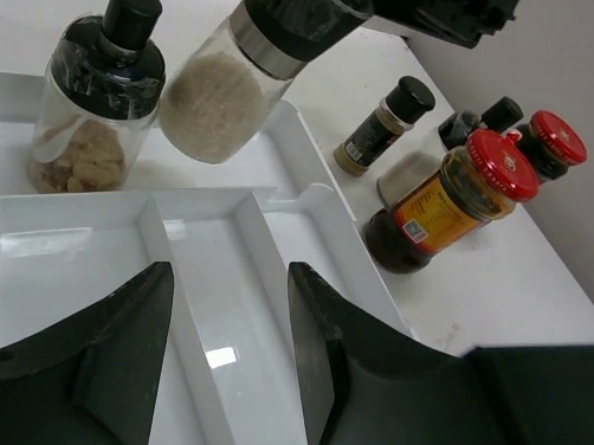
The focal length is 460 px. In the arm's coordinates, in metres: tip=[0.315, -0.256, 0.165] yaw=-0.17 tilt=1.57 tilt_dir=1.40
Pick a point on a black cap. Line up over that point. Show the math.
Black cap: at (135, 7)
Where the gripper would land: (110, 404)
Offset right in the picture ≈ -0.052 m (as if seen from straight overhead; perspective puts the point's pixel right of the landing spot)
Offset up in the picture ≈ 0.134 m
Picture right, in the arm's axes = (cos(yaw), sin(yaw)) = (cos(-0.17), sin(-0.17)) = (0.986, -0.169)
Picture up, in the arm's axes = (-sin(yaw), cos(yaw)) = (0.169, 0.986)
Move = offset right × picture right + offset up × picture up = -0.052 × (0.986, -0.169) + 0.134 × (0.169, 0.986) = (-0.029, 0.141) m
Target = tip + move = (0.315, -0.256) + (-0.029, 0.141) = (0.286, -0.115) m
Length of the move = √((-0.029)² + 0.141²) = 0.144 m
Lined up before the move (within 0.02 m)? 0.144 ≥ 0.02, so no
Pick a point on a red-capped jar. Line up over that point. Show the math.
Red-capped jar: at (550, 143)
Where the gripper would land: (110, 404)
Offset right in the picture ≈ 0.337 m
Offset up in the picture ≈ 0.252 m
Picture right, in the arm's axes = (cos(yaw), sin(yaw)) = (cos(-0.17), sin(-0.17)) = (0.986, -0.169)
Picture up, in the arm's axes = (-sin(yaw), cos(yaw)) = (0.169, 0.986)
Move = offset right × picture right + offset up × picture up = 0.337 × (0.986, -0.169) + 0.252 × (0.169, 0.986) = (0.375, 0.192) m
Target = tip + move = (0.315, -0.256) + (0.375, 0.192) = (0.690, -0.064) m
Length of the move = √(0.375² + 0.192²) = 0.421 m
Lined up before the move (within 0.02 m)? 0.421 ≥ 0.02, so no
